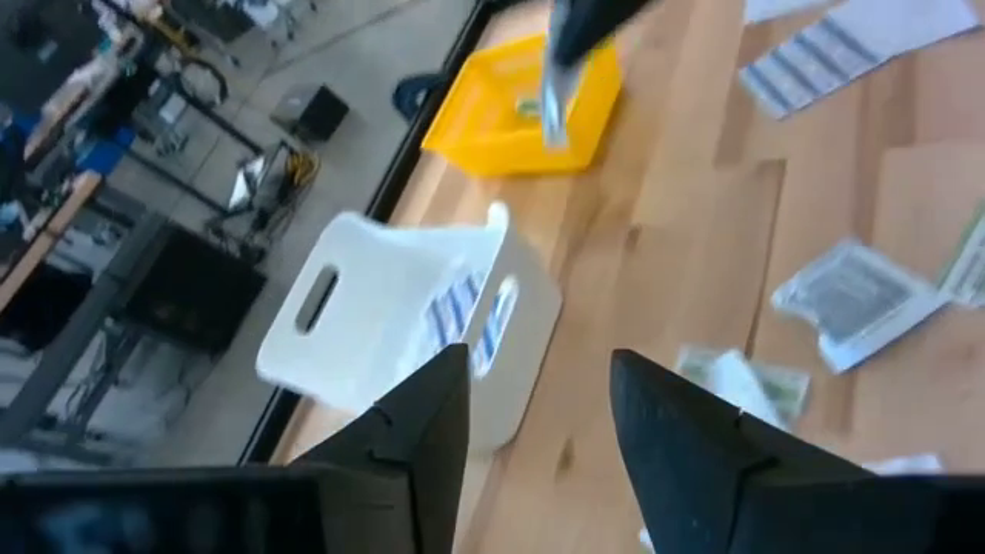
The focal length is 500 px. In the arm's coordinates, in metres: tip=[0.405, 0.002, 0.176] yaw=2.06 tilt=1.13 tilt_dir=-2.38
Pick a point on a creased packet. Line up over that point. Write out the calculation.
Creased packet: at (854, 300)
Going straight down, the gripper lands at: (709, 536)
Gap right in the picture: about 0.092 m
Gap up in the picture: about 0.085 m
Picture right, in the arm's axes = (cos(yaw), sin(yaw)) = (cos(2.06), sin(2.06)) = (-0.470, 0.883)
Picture up, in the arm's axes = (-sin(yaw), cos(yaw)) = (-0.883, -0.470)
Move = gap right * picture right + gap up * picture up = 0.092 * (-0.470, 0.883) + 0.085 * (-0.883, -0.470) = (-0.118, 0.041) m
Goal = tip + move = (0.405, 0.002) + (-0.118, 0.041) = (0.287, 0.043) m
Length of the move = sqrt((-0.118)^2 + 0.041^2) = 0.125 m
Lined up before the move (within 0.02 m)? 0.125 >= 0.02, so no
